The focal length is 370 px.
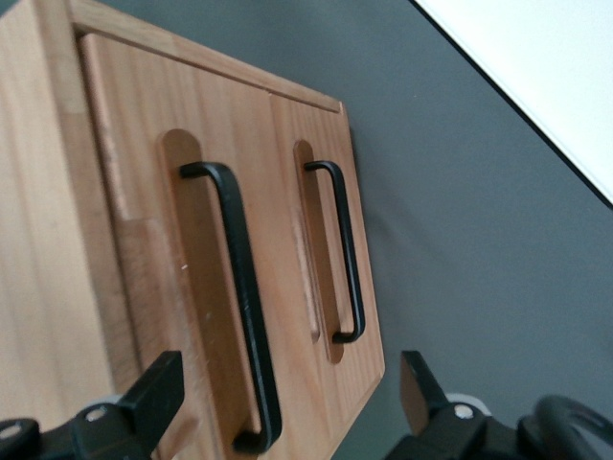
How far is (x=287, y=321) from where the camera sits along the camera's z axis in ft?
0.95

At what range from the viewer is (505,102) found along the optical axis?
0.36 metres

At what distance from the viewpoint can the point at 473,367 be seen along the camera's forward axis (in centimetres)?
41.6

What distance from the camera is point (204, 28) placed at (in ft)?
1.73

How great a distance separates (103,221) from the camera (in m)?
0.17

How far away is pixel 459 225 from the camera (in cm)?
40.2

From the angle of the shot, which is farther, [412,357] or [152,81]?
[152,81]

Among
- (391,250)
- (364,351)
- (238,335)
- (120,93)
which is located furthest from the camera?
(391,250)

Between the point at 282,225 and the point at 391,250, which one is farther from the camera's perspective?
the point at 391,250

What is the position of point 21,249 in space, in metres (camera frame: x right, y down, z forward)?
(-0.151, 0.010, 0.191)

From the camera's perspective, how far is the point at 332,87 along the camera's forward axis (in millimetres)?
448

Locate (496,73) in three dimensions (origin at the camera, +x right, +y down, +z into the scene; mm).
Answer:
(183, -155, 361)

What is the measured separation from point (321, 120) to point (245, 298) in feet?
0.80

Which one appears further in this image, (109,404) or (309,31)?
(309,31)

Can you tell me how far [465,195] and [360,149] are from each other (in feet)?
0.43

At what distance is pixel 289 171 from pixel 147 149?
145 millimetres

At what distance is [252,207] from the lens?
0.874 ft

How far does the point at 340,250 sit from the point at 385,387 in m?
0.22

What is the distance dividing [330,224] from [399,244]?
0.375 ft

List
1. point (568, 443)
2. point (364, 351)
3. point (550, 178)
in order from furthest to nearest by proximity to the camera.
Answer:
1. point (364, 351)
2. point (550, 178)
3. point (568, 443)

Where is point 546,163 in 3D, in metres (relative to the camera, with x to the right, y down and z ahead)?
(0.228, -0.065, 0.354)

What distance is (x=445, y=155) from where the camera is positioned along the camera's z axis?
398 millimetres

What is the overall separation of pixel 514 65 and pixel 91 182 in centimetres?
37.7
